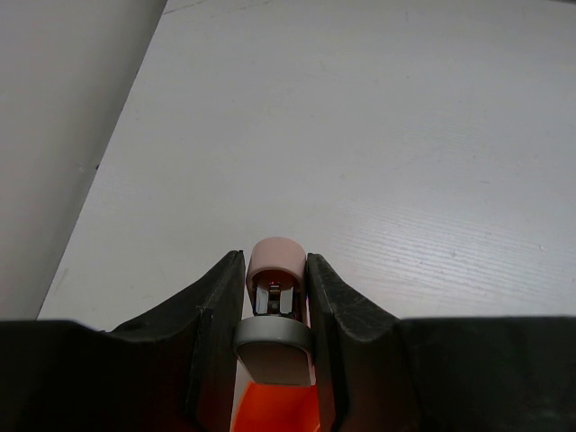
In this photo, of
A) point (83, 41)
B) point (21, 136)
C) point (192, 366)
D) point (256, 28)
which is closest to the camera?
point (192, 366)

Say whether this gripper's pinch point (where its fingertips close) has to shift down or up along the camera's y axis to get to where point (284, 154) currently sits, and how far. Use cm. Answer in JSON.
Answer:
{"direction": "up", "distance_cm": 8.6}

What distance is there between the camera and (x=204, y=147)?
0.372m

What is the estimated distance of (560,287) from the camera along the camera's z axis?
33.1 centimetres

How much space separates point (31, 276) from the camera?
33.5 centimetres

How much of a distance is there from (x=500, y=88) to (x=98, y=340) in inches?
18.83

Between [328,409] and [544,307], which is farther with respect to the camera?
[544,307]

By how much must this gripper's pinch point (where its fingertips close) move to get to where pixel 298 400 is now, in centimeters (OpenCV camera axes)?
(1.1, 11.0, 9.7)

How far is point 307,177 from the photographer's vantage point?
1.190ft

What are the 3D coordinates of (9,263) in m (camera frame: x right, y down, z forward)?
(-0.251, 0.038, 0.311)

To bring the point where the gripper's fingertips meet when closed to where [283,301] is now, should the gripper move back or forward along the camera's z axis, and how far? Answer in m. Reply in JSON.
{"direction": "back", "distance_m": 0.027}

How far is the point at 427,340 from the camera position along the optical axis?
33mm

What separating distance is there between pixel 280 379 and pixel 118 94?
1.295ft

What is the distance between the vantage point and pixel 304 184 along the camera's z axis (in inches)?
14.19

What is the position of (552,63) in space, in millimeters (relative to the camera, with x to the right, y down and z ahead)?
(311, -187, 415)

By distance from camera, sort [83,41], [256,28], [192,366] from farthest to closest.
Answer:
[256,28] > [83,41] > [192,366]

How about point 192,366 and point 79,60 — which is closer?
point 192,366

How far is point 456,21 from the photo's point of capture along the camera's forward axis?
432 millimetres

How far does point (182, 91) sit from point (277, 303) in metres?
0.342

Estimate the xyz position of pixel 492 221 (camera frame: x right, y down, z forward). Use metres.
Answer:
(0.203, 0.001, 0.351)

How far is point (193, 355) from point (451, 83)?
43.6 centimetres

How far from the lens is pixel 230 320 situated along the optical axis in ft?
0.336

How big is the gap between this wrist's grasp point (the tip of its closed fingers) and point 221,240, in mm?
201

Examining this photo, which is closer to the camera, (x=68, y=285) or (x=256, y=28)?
(x=68, y=285)

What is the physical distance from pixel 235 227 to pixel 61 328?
313 mm

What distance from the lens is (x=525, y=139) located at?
38.1 centimetres

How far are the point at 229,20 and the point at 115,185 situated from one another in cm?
24.4
